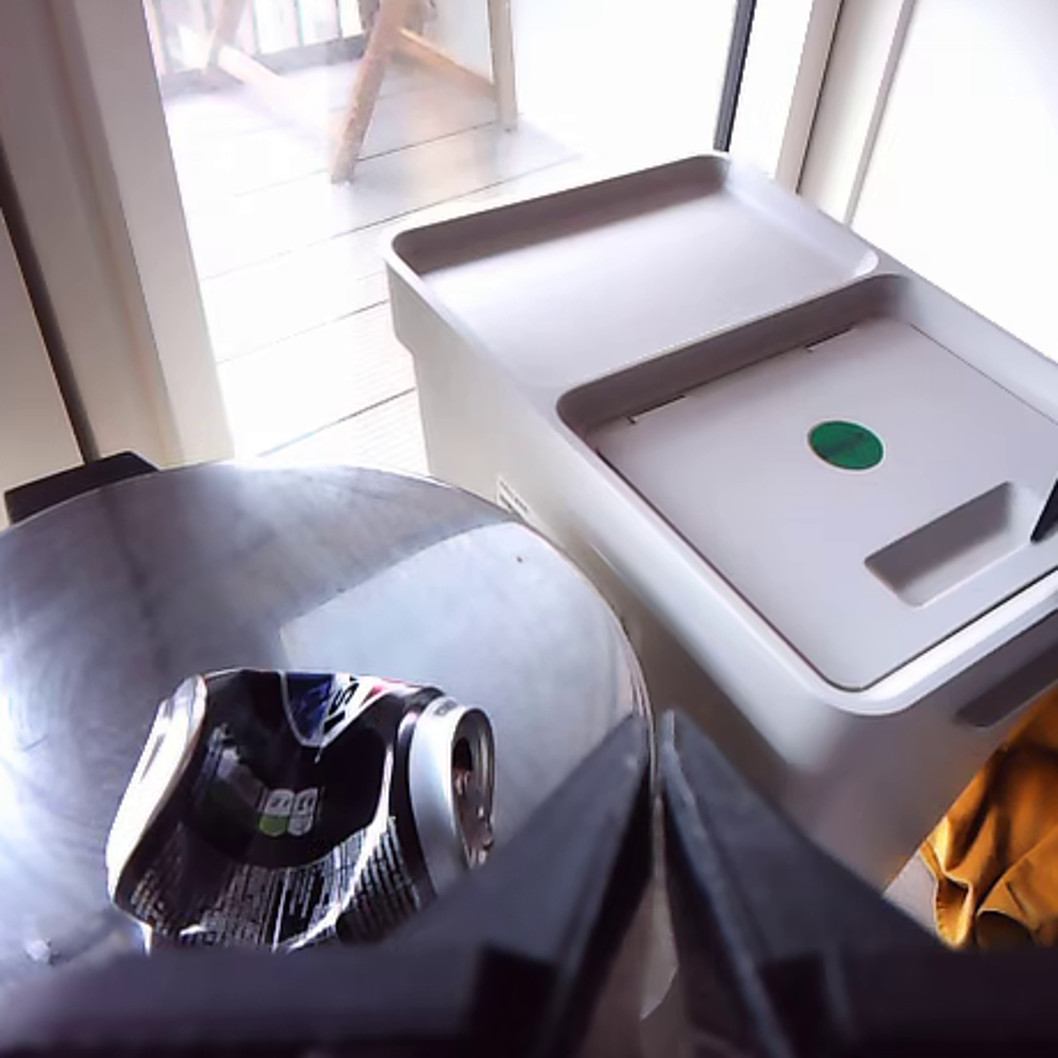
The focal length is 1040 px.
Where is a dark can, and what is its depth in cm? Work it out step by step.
Location: (304, 806)
Endpoints: (122, 804), (488, 818)
Size in pixels = sqrt((488 - 122)^2 + (818 - 804)^2) = 366 px
Physical size ≈ 10.3 cm
Depth = focal length * physical size / size in pixels = 1040 * 10.3 / 366 = 29.3 cm
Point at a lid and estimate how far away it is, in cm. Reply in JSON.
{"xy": [861, 481], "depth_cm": 48.5}
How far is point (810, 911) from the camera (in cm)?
8.3
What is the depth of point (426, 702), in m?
0.326
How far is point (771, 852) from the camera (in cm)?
9.3
